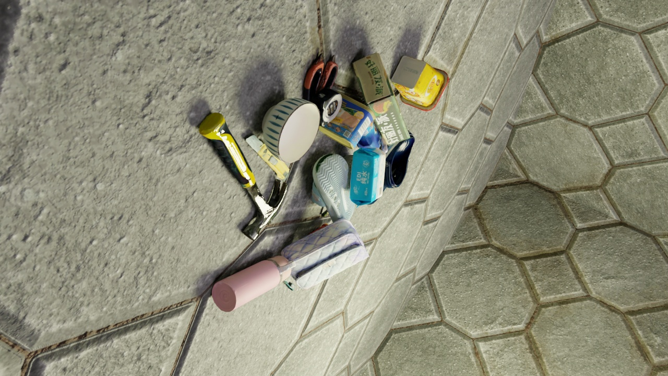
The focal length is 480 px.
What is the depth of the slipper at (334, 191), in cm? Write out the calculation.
Opposite edges: (325, 154), (337, 220)
Actual span parallel to the image plane ≈ 15.8 cm
Apparent span = √((337 − 325)² + (220 − 154)²) = 67 px
Distance = focal length × actual span / apparent span = 480 × 15.8 / 67 = 113.2 cm
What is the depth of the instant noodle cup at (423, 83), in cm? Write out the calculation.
Opposite edges: (393, 72), (440, 96)
Actual span parallel to the image plane ≈ 13.8 cm
Apparent span = √((440 − 393)² + (96 − 72)²) = 53 px
Distance = focal length × actual span / apparent span = 480 × 13.8 / 53 = 125.0 cm
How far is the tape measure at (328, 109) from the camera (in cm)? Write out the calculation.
Opposite edges: (321, 89), (333, 119)
Actual span parallel to the image plane ≈ 6.4 cm
Apparent span = √((333 − 321)² + (119 − 89)²) = 32 px
Distance = focal length × actual span / apparent span = 480 × 6.4 / 32 = 96.0 cm
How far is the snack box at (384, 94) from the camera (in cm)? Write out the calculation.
Opposite edges: (364, 57), (398, 143)
Actual span parallel to the image plane ≈ 21.1 cm
Apparent span = √((398 − 364)² + (143 − 57)²) = 92 px
Distance = focal length × actual span / apparent span = 480 × 21.1 / 92 = 110.1 cm
